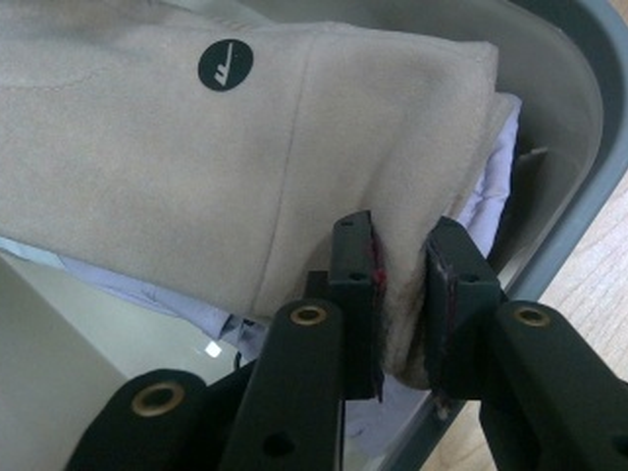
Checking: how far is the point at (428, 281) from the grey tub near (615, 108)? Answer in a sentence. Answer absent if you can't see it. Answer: Going straight from the point at (428, 281) to the grey tub near (615, 108) covers 2.2 in.
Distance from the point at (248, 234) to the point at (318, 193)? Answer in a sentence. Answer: The actual distance between the point at (318, 193) and the point at (248, 234) is close to 0.7 in.
